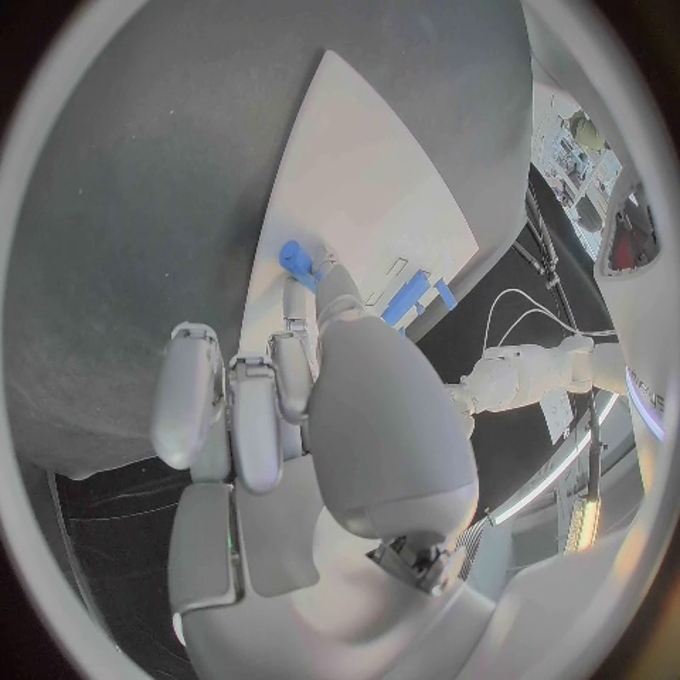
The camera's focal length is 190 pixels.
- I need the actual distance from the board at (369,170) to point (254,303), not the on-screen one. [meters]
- About 0.101 m.
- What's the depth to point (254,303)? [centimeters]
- About 12.7 cm.
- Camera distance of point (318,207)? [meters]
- About 0.097 m.
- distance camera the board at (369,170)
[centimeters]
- About 9.2 cm.
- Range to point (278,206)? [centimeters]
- About 8.5 cm.
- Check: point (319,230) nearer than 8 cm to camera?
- No.
